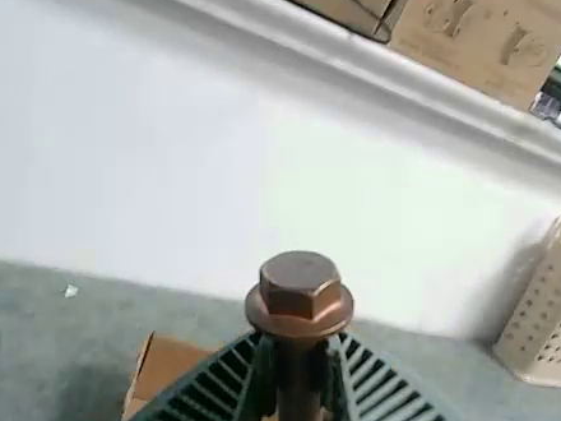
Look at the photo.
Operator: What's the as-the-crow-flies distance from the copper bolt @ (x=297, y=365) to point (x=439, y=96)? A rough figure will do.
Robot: It comes to 43 centimeters.
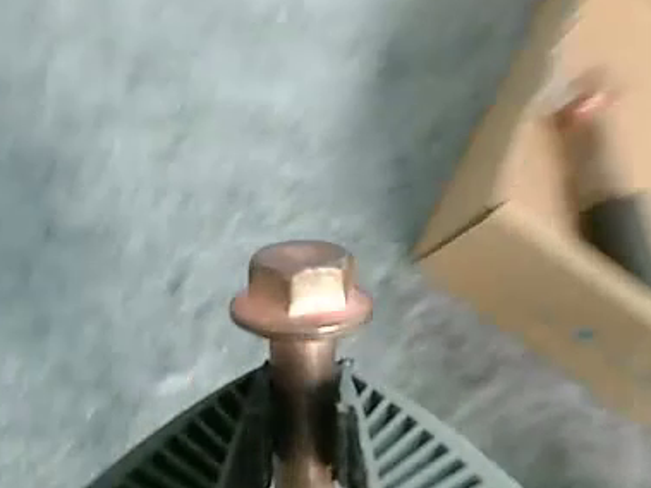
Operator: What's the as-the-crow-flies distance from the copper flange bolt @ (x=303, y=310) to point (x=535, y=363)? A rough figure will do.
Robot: It comes to 13 centimeters.
